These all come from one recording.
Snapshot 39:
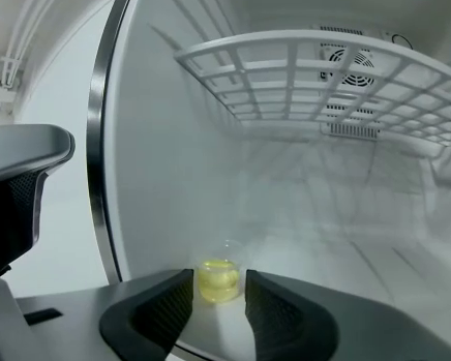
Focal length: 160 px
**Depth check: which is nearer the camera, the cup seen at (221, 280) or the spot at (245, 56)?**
the cup seen at (221, 280)

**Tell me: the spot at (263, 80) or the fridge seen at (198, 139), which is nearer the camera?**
the fridge seen at (198, 139)

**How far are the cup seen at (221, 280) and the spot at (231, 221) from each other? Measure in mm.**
approximately 105mm

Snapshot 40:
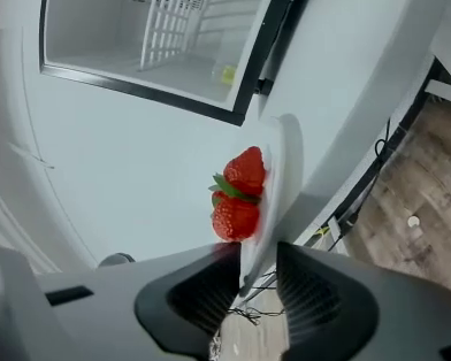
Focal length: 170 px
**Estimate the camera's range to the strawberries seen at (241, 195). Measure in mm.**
approximately 129mm

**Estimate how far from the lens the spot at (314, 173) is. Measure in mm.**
approximately 73mm

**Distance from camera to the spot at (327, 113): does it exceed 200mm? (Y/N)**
N

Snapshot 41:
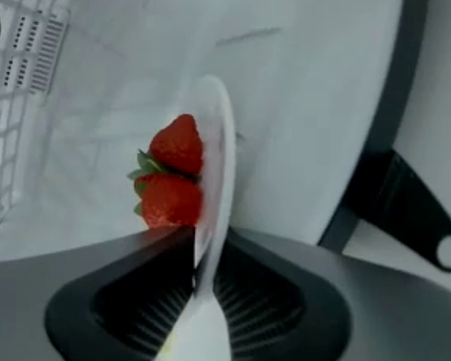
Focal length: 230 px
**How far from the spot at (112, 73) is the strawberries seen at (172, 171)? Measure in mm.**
approximately 155mm

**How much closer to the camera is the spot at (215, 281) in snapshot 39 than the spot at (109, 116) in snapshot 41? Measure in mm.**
124mm

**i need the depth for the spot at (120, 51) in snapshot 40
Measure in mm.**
approximately 343mm

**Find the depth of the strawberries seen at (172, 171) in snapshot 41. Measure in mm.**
approximately 128mm

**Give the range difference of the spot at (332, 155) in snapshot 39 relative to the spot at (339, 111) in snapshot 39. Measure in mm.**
approximately 59mm

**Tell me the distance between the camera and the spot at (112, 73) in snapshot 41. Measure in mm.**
approximately 208mm

